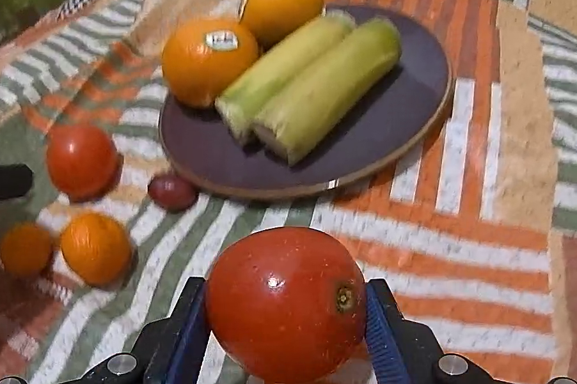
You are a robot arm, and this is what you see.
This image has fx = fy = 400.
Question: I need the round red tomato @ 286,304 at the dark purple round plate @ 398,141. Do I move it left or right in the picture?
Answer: Right.

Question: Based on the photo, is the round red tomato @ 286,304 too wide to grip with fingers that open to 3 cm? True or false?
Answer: True.

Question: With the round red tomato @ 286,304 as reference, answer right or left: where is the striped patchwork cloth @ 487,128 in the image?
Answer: Right.

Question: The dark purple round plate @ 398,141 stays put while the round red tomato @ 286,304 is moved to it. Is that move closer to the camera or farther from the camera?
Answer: Farther.

